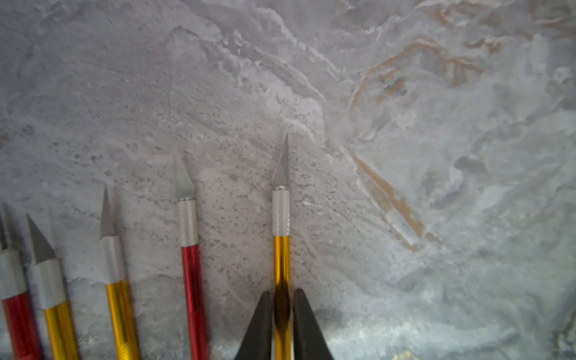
How much must you move, and which ways, to put your fingers on the end yellow knife near (282, 255)?
=> 0.000 m left, 0.017 m up, 0.008 m forward
